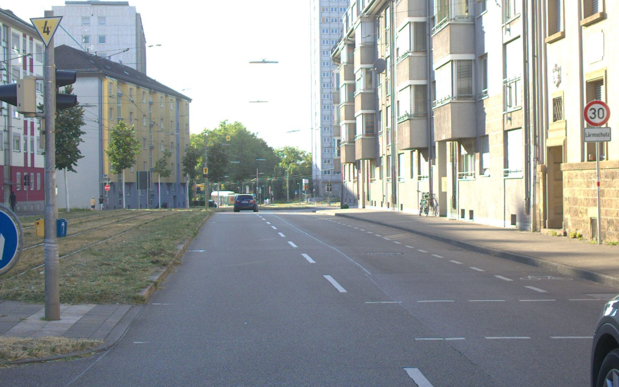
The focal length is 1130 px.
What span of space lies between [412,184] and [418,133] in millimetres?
8174

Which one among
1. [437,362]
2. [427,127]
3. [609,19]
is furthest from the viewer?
[427,127]

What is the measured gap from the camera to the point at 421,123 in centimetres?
4913

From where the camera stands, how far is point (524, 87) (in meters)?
33.9

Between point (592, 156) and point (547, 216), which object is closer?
point (592, 156)

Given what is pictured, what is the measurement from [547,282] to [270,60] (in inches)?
1667

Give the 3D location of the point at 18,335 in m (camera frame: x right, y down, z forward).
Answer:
(-3.02, 1.46, 11.73)

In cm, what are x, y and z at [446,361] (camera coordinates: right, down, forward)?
(123, 150, 1019)

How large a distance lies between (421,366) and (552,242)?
18.4 meters

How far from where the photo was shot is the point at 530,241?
28.0 m

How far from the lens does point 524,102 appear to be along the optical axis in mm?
33901

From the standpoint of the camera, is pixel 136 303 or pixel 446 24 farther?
pixel 446 24

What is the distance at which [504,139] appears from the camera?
36687 mm

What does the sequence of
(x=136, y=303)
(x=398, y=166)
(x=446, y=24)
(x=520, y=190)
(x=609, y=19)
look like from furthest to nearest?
(x=398, y=166) > (x=446, y=24) > (x=520, y=190) > (x=609, y=19) > (x=136, y=303)

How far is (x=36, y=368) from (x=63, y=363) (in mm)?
246

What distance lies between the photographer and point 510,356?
10.4m

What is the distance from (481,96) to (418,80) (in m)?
9.66

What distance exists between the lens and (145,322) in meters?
13.1

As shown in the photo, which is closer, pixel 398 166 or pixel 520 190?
pixel 520 190

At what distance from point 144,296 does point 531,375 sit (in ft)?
22.5

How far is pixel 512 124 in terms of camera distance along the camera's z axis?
3554cm

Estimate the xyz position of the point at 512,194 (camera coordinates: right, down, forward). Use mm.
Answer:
(6403, 28, 35582)

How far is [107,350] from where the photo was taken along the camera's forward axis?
35.1 ft
